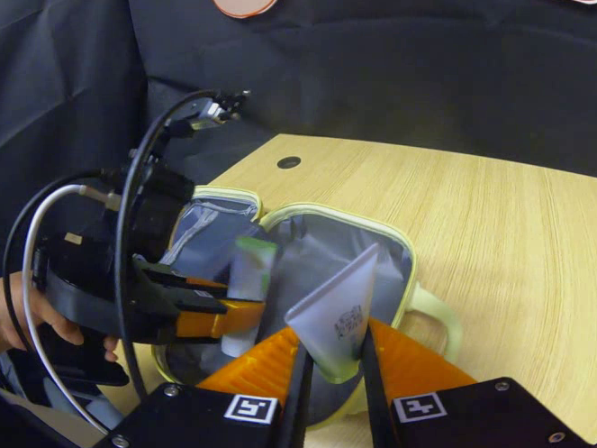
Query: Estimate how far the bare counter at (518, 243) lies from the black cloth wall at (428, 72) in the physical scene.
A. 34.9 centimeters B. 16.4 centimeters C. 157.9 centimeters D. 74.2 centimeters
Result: A
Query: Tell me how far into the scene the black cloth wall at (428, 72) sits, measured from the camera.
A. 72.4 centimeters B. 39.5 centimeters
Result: B
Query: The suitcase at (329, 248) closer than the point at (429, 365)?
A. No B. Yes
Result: A
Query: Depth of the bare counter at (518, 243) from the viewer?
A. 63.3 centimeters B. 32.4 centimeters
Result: B
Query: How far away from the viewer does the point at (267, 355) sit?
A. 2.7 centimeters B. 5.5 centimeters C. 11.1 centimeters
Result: C
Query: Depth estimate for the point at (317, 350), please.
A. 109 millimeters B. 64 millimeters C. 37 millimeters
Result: A
